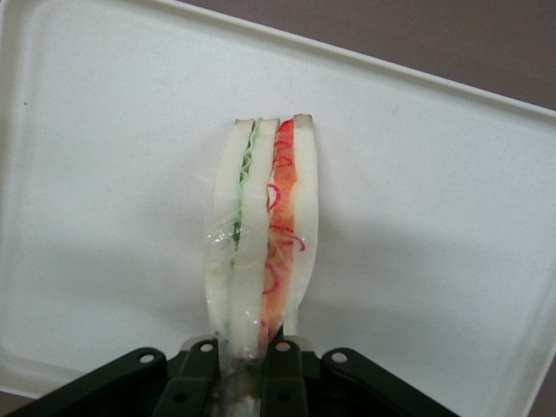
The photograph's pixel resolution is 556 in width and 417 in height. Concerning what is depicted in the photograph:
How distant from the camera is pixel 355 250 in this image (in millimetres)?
219

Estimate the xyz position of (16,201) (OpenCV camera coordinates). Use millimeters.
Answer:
(-170, -7, 215)

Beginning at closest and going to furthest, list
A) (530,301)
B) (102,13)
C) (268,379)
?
1. (268,379)
2. (102,13)
3. (530,301)

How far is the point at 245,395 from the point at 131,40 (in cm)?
20.0

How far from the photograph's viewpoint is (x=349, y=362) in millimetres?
106

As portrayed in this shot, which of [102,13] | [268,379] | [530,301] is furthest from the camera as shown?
[530,301]

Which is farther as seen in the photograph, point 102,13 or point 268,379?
point 102,13

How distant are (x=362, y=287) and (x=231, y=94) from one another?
0.490 feet

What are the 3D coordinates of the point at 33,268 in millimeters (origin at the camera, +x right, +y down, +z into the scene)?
(-164, 37, 223)

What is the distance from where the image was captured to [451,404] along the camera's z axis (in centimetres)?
23.8

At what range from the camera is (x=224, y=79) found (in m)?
0.202

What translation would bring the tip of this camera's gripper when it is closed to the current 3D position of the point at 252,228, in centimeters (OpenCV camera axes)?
(0.1, -4.6, -2.3)

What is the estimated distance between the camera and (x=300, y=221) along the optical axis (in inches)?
5.82

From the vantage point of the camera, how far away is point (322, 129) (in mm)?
207

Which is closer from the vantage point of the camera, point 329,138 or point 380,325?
point 329,138

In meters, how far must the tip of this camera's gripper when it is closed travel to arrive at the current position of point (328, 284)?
0.075

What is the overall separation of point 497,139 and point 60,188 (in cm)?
27.6

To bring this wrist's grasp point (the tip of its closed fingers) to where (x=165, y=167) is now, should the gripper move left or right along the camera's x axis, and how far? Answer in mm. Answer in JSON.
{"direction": "left", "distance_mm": 60}

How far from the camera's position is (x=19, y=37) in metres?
0.199

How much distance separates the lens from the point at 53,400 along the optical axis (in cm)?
9.1

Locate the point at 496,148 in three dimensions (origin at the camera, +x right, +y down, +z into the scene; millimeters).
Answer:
(134, -40, 208)

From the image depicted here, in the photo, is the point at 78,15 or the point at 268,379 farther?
the point at 78,15

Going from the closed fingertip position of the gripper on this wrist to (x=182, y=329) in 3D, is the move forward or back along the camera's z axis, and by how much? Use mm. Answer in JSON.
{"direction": "forward", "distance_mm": 66}

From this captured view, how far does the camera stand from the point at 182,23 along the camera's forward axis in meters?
0.197

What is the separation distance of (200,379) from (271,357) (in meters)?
0.026

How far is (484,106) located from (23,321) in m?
0.331

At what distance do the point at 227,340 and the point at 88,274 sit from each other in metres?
0.148
